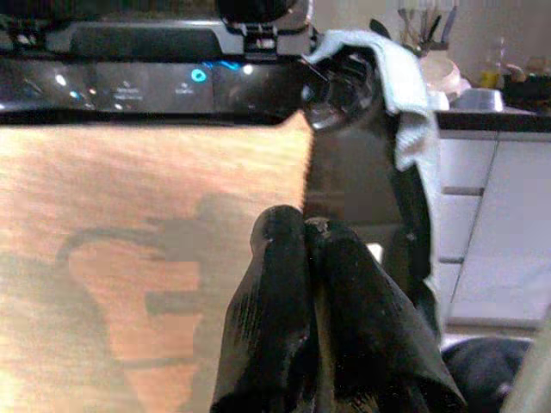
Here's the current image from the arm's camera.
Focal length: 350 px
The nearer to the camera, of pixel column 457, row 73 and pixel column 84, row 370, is pixel column 84, row 370.
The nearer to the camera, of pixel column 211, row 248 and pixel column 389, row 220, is pixel column 211, row 248.
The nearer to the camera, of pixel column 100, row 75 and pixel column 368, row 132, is pixel column 368, row 132.
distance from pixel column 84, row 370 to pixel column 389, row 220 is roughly 7.5 inches
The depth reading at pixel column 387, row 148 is 7.2 inches.
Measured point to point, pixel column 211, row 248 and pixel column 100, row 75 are 20.1 inches apart.
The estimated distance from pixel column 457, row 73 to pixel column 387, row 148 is 40.9 inches.
